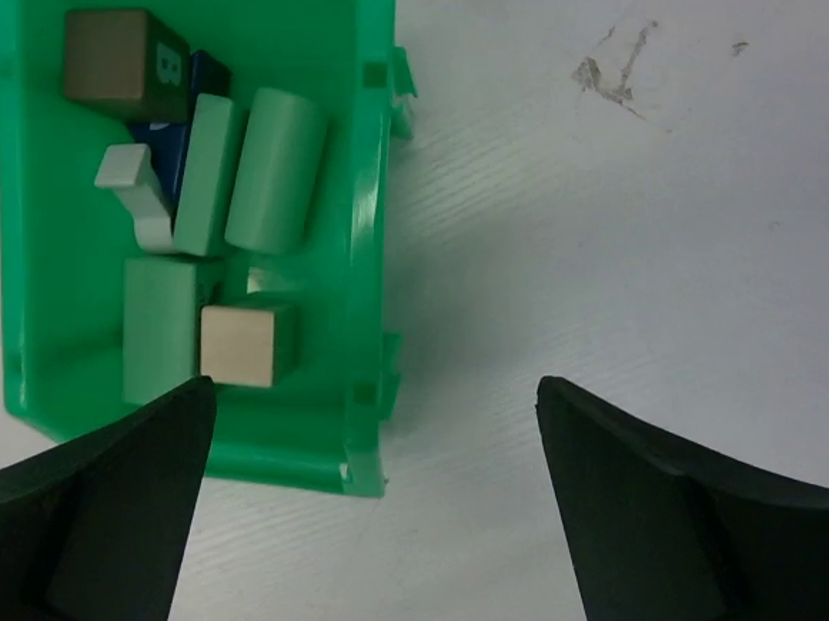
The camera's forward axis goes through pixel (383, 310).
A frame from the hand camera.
Q1. Work out the vector from the gripper's fingertips to the green cylinder, giving x, y, z in meters along the camera axes x right, y down, z forward.
A1. -0.035, -0.082, 0.053

